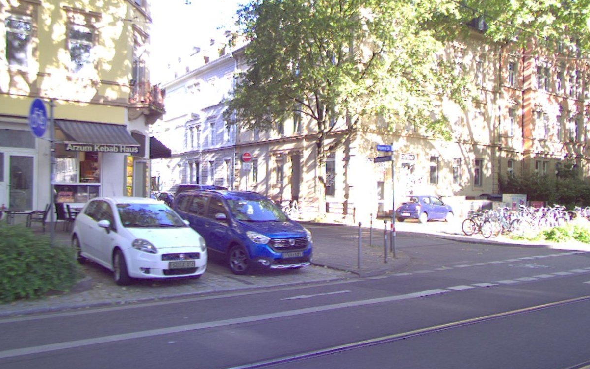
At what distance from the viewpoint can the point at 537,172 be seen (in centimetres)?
3471

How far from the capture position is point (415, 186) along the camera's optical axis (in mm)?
31941

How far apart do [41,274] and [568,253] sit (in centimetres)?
1268

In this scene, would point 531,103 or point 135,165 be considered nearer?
point 135,165

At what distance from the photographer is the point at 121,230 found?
8372 millimetres

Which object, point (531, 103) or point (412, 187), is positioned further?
point (531, 103)

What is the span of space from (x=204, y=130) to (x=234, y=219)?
34.6 metres

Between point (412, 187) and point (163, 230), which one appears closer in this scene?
point (163, 230)

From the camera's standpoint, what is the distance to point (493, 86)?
37004 millimetres

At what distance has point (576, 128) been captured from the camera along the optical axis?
143ft

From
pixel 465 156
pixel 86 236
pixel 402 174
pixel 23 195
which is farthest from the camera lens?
pixel 465 156

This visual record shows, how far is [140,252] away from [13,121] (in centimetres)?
1302

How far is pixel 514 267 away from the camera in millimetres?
11054

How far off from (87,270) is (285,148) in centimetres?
2506

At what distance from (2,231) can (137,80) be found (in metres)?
15.7

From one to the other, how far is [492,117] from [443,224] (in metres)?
16.9

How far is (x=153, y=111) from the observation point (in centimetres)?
2214

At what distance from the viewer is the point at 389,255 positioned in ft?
40.8

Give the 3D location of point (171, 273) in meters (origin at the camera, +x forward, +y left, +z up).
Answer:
(8.27, 2.18, -1.50)

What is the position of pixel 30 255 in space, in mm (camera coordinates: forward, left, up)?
(7165, 4147, -1075)

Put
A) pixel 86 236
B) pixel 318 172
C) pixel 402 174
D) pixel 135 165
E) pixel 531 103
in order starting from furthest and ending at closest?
pixel 531 103 → pixel 402 174 → pixel 318 172 → pixel 135 165 → pixel 86 236

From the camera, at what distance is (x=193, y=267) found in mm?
8481

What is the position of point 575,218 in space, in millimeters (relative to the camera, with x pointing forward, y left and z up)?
(19501, -10510, -1244)
